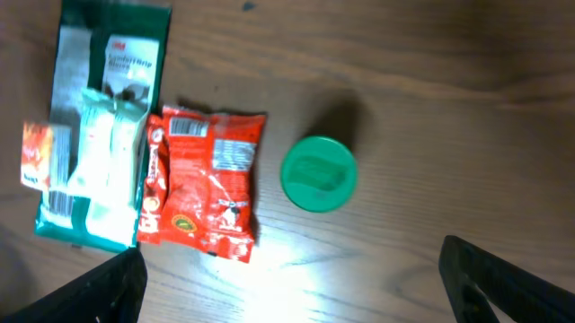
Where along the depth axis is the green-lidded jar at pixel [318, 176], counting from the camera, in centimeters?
Its depth is about 24.4 centimeters.
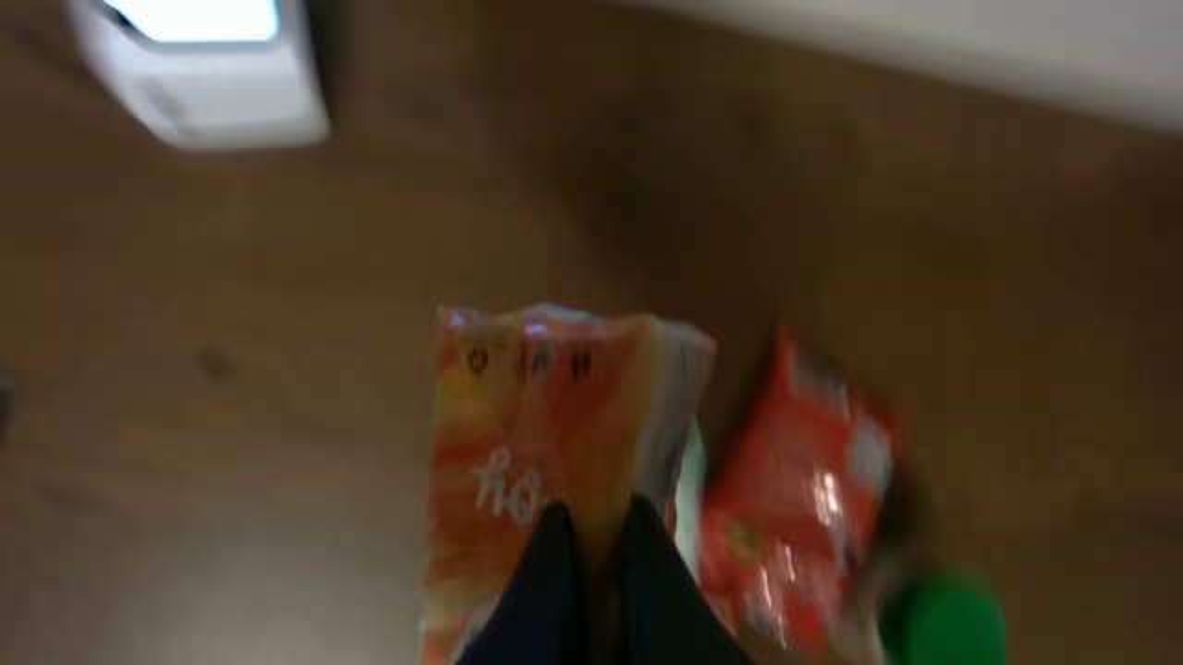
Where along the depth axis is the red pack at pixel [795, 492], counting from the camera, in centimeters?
Its depth is about 36.6 centimeters.
